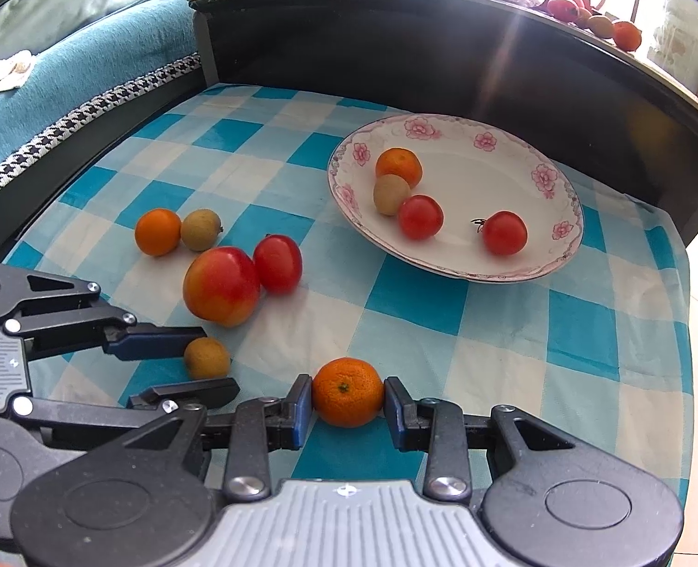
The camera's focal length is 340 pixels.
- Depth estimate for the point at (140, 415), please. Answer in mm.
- about 102 mm
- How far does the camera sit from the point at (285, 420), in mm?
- about 94 mm
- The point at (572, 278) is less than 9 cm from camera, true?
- no
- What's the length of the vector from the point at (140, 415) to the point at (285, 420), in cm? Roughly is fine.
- about 6 cm
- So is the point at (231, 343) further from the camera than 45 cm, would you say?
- no
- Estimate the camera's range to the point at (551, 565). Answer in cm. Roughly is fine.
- about 3 cm
